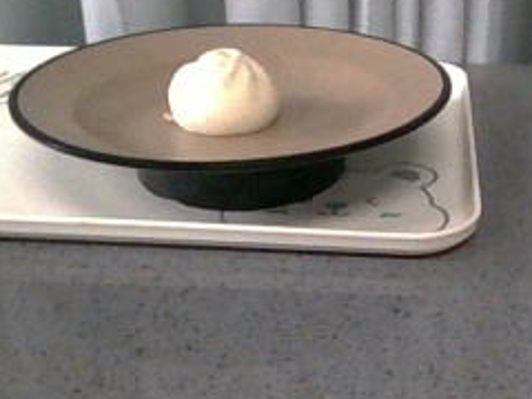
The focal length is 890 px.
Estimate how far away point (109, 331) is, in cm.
36.0
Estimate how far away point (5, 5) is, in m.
0.705
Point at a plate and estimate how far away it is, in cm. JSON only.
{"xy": [355, 91], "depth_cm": 52.2}
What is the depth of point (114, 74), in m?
0.515
